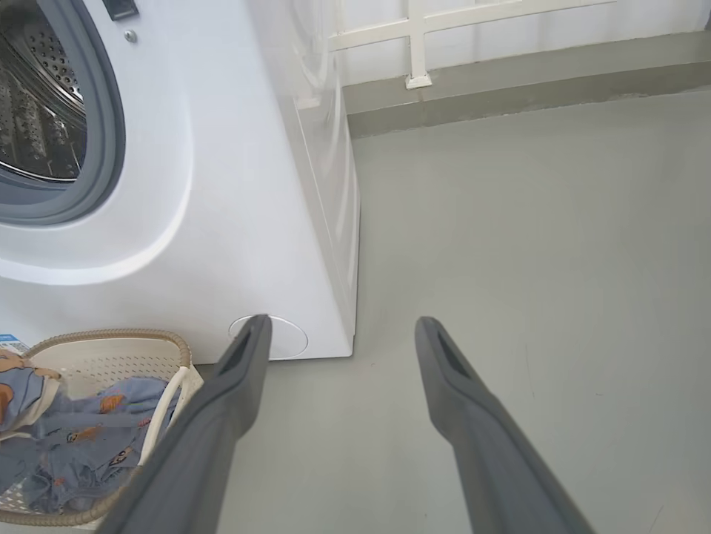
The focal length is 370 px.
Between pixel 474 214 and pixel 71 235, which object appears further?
pixel 474 214

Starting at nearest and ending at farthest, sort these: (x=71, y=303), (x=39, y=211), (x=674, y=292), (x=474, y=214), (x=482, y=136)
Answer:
(x=39, y=211), (x=71, y=303), (x=674, y=292), (x=474, y=214), (x=482, y=136)

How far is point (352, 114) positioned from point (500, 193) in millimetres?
457

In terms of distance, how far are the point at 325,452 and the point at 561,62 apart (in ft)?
3.65

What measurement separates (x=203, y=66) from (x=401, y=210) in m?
0.55

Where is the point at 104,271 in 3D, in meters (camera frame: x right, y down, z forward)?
(-0.291, 0.005, 0.402)

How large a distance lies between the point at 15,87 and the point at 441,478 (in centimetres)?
78.6

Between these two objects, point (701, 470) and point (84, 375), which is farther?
point (84, 375)

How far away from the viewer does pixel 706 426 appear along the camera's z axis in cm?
38.7

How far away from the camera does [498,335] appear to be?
1.663 feet

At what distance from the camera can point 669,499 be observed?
348 mm

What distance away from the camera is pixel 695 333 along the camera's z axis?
46.3 centimetres

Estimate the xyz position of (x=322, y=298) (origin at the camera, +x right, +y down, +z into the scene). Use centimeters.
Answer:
(-3.8, 3.5, 40.7)

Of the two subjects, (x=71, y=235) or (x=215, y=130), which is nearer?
(x=215, y=130)

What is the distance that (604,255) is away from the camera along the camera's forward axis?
57.7cm

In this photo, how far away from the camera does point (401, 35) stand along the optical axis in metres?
0.93

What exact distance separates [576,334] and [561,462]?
169 mm

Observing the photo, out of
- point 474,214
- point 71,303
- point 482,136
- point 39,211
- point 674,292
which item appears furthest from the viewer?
point 482,136

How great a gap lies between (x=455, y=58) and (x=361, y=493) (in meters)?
1.12

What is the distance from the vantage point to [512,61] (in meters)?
1.04

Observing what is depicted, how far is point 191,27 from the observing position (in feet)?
0.73

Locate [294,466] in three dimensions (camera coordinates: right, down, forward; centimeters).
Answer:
(-7.2, 23.4, 42.5)

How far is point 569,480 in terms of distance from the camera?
0.37 meters
